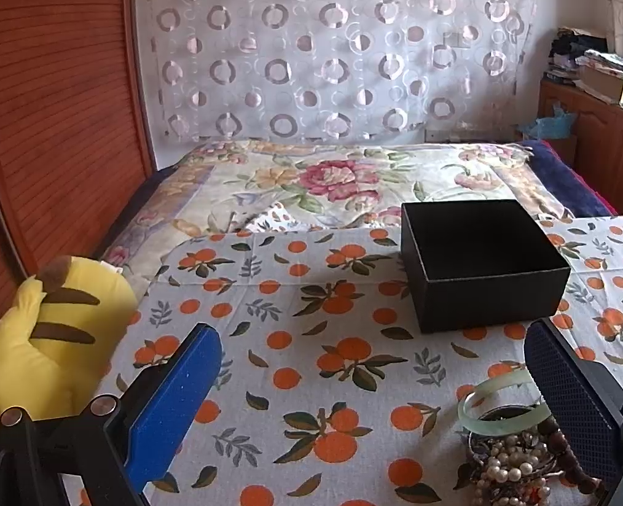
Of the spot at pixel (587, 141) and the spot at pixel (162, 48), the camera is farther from the spot at pixel (162, 48).
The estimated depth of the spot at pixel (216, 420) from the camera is two hundred fifty-one millimetres.
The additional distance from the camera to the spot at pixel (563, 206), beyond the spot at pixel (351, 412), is seven hundred twenty-seven millimetres.
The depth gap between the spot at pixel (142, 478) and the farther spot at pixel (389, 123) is two thousand twenty-six millimetres.
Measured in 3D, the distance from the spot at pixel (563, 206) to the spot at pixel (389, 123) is one thousand three hundred twenty-three millimetres.
